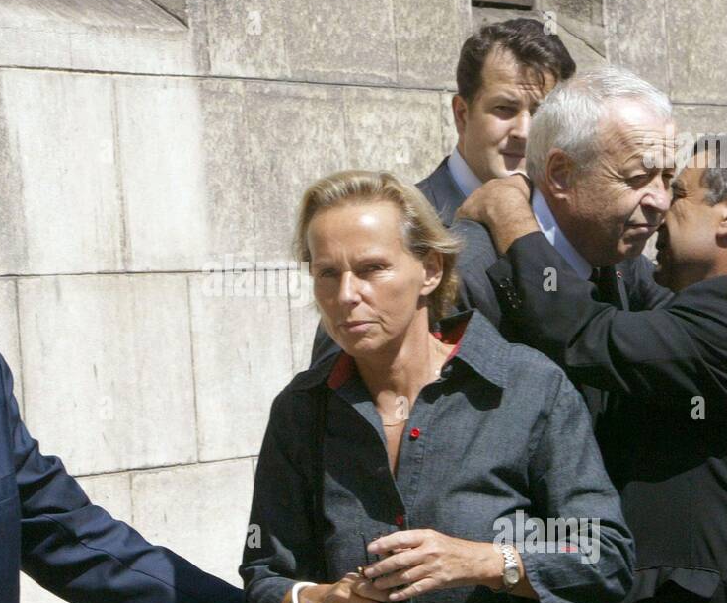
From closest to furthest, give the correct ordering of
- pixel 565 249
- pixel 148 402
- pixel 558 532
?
pixel 558 532, pixel 565 249, pixel 148 402

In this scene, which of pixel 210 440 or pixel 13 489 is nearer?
pixel 13 489

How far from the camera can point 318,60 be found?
7.88 m

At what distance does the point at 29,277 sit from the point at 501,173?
75.8 inches

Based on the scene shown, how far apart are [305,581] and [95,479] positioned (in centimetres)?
311

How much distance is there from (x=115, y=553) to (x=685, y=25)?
6334 mm

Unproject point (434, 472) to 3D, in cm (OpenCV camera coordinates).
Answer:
(14, 33, 380)

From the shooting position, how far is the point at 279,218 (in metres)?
7.64

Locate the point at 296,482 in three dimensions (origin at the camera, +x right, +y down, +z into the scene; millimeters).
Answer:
(-136, 366, 3941)

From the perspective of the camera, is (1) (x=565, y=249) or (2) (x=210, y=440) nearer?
(1) (x=565, y=249)

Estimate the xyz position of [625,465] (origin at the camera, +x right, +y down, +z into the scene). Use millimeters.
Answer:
(611, 382, 4575)

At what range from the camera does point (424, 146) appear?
829cm

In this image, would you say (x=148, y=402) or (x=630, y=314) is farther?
(x=148, y=402)

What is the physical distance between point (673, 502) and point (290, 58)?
3.66 m

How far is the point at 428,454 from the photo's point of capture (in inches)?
150

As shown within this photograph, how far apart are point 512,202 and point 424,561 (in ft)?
3.96

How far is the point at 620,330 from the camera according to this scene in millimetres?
4382

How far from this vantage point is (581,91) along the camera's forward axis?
15.0ft

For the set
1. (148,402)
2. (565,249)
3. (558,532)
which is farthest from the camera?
(148,402)

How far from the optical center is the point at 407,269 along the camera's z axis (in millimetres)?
3877

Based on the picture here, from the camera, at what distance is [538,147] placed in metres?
4.61

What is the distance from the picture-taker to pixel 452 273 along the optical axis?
3992 millimetres

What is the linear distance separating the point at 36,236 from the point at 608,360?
3.02 meters
